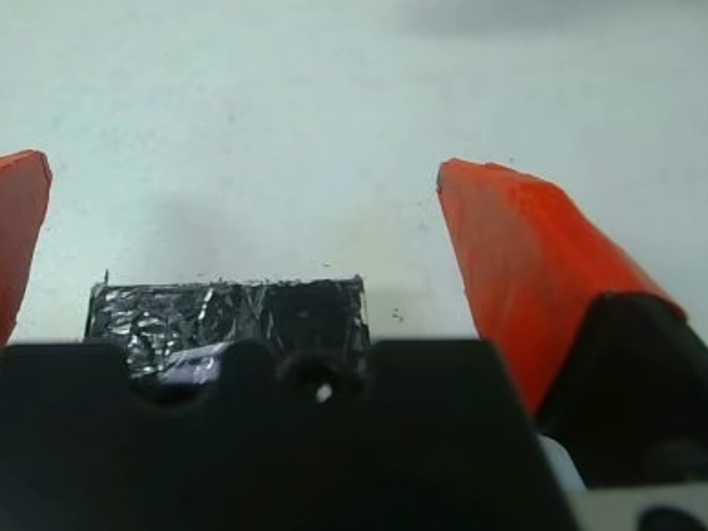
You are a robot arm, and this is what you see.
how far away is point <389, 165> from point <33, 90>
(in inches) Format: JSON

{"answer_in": 3.6}

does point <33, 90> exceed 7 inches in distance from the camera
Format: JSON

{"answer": false}

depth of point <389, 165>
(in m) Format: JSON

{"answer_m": 0.128}

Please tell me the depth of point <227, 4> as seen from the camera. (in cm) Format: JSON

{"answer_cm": 14.6}

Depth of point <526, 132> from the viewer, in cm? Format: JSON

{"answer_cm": 13.6}

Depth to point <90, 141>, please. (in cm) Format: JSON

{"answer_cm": 12.2}

